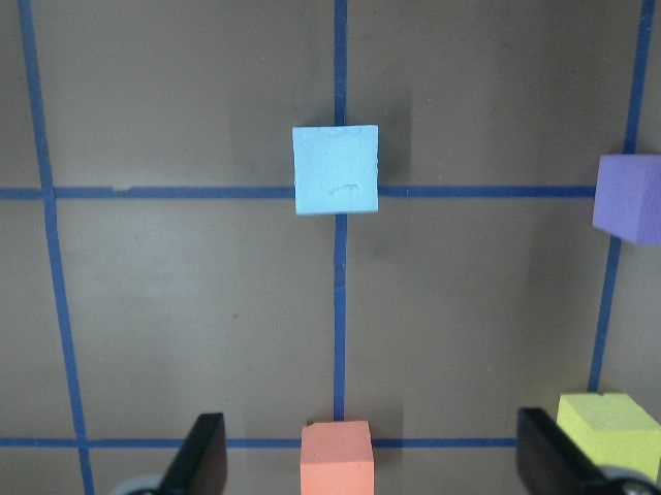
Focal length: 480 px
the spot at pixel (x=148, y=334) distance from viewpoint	0.43 meters
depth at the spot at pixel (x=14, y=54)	0.37 meters
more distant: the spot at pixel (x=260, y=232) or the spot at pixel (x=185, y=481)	the spot at pixel (x=260, y=232)
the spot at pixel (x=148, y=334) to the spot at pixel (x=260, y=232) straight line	0.14 meters
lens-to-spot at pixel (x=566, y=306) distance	0.42 meters
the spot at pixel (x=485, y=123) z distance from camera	0.39 meters
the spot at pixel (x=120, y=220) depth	0.40 meters
